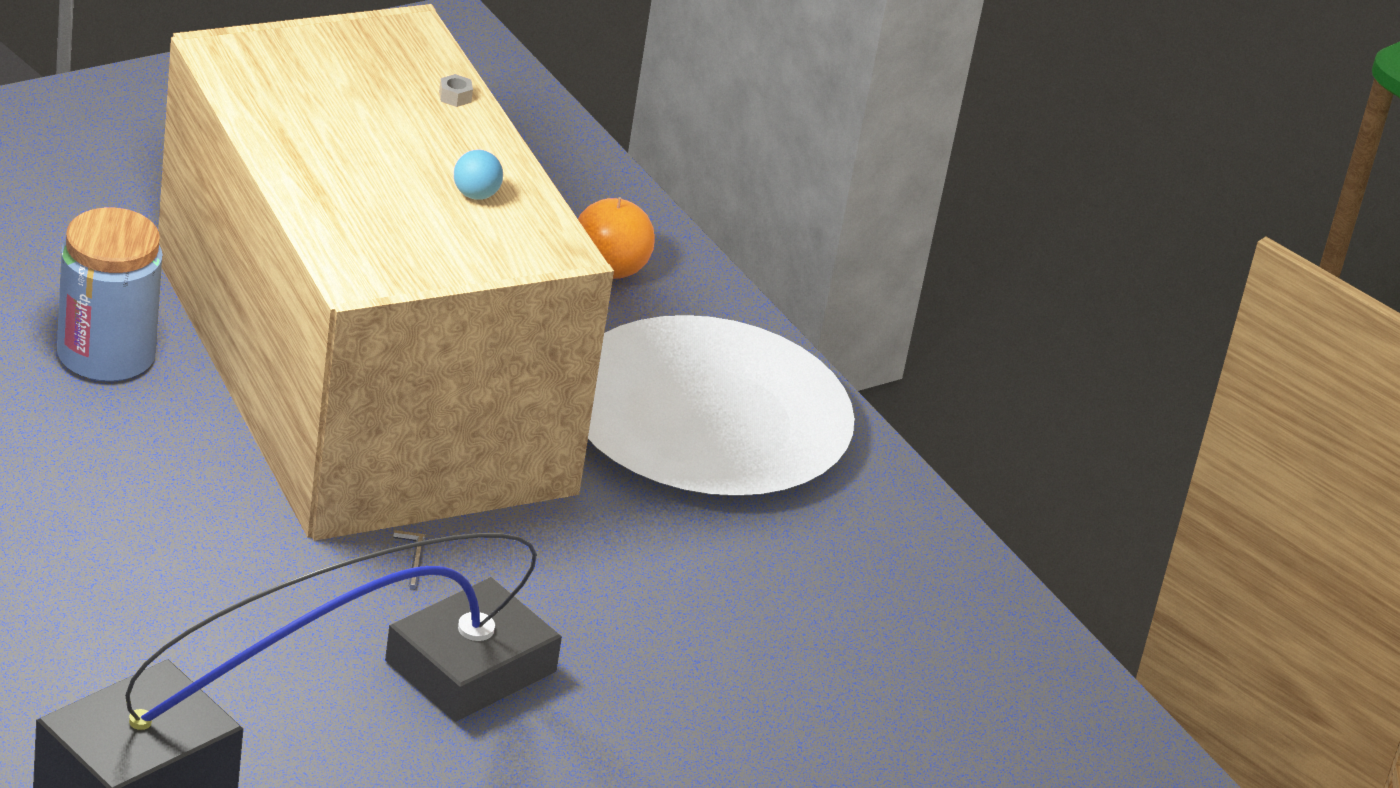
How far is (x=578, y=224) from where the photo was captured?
302.2 centimetres

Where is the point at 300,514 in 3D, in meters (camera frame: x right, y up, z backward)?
(-0.319, -0.096, -3.030)

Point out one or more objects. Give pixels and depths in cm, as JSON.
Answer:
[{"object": "jar", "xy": [109, 294], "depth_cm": 308.3}, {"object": "ball", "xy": [478, 174], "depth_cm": 300.3}]

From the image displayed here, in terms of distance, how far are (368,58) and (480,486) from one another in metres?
0.385

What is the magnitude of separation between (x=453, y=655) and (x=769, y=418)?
0.463 meters

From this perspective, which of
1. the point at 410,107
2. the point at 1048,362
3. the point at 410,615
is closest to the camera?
the point at 410,615

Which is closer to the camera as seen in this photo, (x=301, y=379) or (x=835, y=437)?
(x=301, y=379)

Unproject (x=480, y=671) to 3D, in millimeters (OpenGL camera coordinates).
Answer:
(-165, -209, -2864)

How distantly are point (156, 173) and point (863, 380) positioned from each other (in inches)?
59.25

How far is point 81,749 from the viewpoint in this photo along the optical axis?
2637 mm

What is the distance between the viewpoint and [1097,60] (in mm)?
5442

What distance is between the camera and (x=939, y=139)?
4.527 metres

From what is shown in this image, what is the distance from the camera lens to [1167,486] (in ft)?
15.301

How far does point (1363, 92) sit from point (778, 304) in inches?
47.62

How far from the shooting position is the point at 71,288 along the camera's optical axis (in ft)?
10.150

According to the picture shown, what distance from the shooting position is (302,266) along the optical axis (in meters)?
2.932

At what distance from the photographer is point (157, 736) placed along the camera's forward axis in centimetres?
265.8
